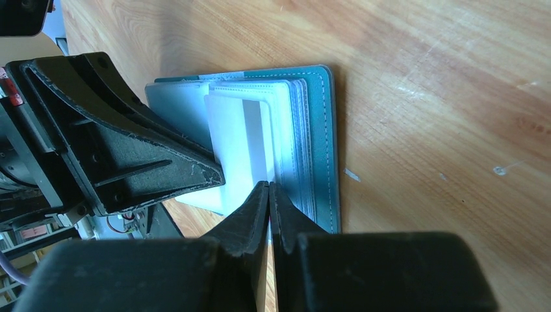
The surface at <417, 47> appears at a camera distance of 95 millimeters.
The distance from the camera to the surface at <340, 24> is 113 millimeters.
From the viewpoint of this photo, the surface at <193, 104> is 179 millimeters away.
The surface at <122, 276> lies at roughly 31 millimeters from the camera.
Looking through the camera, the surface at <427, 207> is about 107 millimeters away.
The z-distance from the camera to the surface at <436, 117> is 96 millimeters.
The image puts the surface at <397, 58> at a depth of 100 millimeters.
